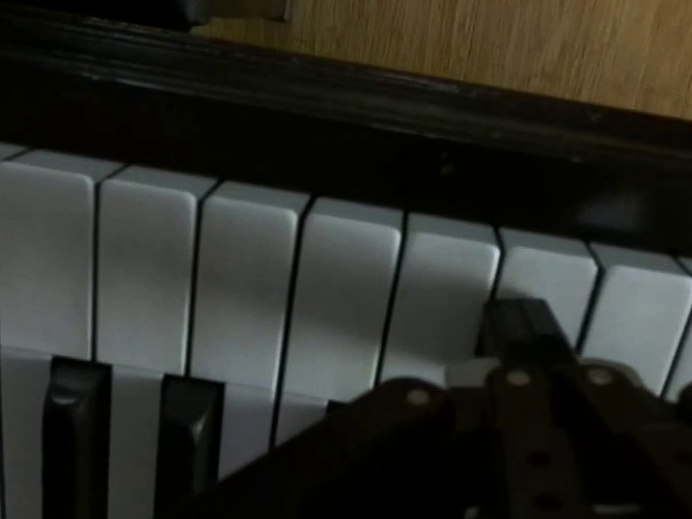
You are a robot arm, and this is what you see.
[request] Between pixel (207, 337) and pixel (373, 68), which is at greater depth? Reply in plain English.
[reply] Pixel (373, 68), it's more distant.
[request] Between pixel (4, 468) and pixel (447, 297), which is at greater depth? Reply in plain English.
[reply] Pixel (4, 468), it's more distant.
[request] So is the white keys located at (243, 290) further from the camera than 20 inches, would you say? Write 1 for yes and 0 for no.
[reply] 0
[request] Looking at this photo, what's the depth of pixel (607, 289) in inches? Reply in plain English.
[reply] It's about 6.4 inches away.
[request] From this vantage point, how far off is pixel (147, 111) in inches? Reply in plain English.
[reply] The camera is 6.9 inches from pixel (147, 111).
[request] Estimate the distance between the camera and pixel (15, 188). Report lengths in inches. Reply in plain English.
[reply] Pixel (15, 188) sits about 6.5 inches away.
[request] Checking: how far is the white keys located at (243, 290) from pixel (147, 111) in inches? Reply in plain English.
[reply] Roughly 2.0 inches in a straight line.
